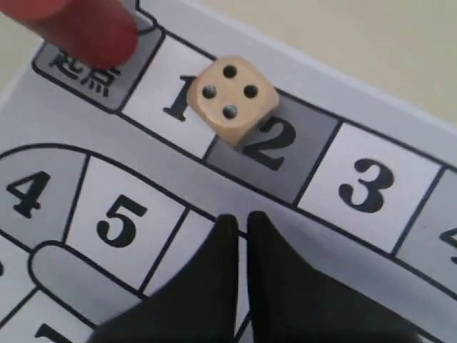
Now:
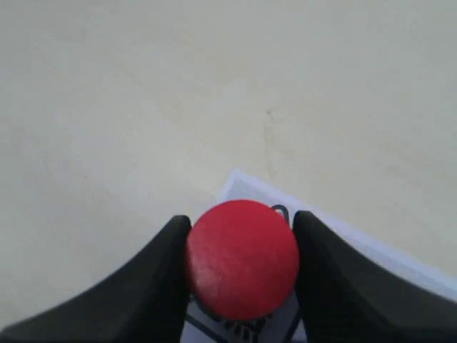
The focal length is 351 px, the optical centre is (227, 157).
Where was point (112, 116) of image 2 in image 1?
out of view
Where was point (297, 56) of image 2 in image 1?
out of view
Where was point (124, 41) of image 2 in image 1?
out of view
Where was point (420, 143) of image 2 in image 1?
out of view
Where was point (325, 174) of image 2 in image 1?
out of view
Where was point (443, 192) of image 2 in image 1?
out of view
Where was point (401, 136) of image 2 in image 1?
out of view
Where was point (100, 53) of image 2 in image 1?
out of view
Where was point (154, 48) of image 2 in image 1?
out of view
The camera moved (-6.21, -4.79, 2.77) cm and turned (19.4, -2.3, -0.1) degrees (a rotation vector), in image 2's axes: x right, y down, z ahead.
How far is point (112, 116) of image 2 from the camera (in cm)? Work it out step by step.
Same point in image 1: out of view, so can't triangulate
Depth by eye ~ 19.4 cm
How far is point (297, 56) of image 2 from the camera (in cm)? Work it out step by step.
Same point in image 1: out of view, so can't triangulate
Depth by eye ~ 19.6 cm
